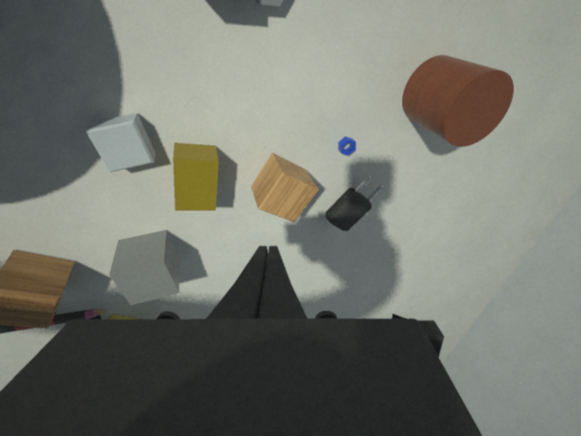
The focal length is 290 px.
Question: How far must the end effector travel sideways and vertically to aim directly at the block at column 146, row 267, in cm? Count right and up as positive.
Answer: [-9.9, -5.9]

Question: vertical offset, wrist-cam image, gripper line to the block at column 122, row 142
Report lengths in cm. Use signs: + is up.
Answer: 3.2

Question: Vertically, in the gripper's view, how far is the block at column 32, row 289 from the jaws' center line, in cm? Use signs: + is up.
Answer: -6.8

